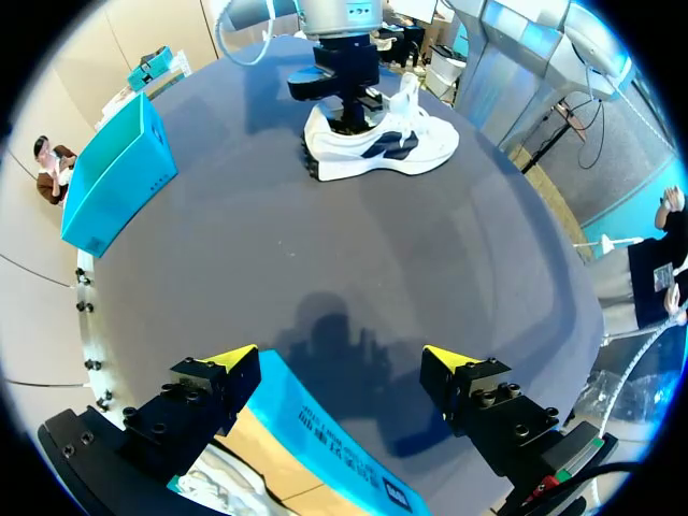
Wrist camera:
Depth to the spot at (158,287), please. In cm, please. -> approx. 29.9cm
how far away is the spot at (185,124) from the camera in this shot
In cm, please. -> approx. 41.8cm
How far is the shoe near (375,146) from me, looking through this camera, in cm? -> approx. 32.1cm
Distance of the spot at (364,125) from the lens, in cm? -> approx. 29.8cm
Determine the distance from the spot at (495,326) to the shoe near (375,146). In cm, please. -> approx. 34.6cm
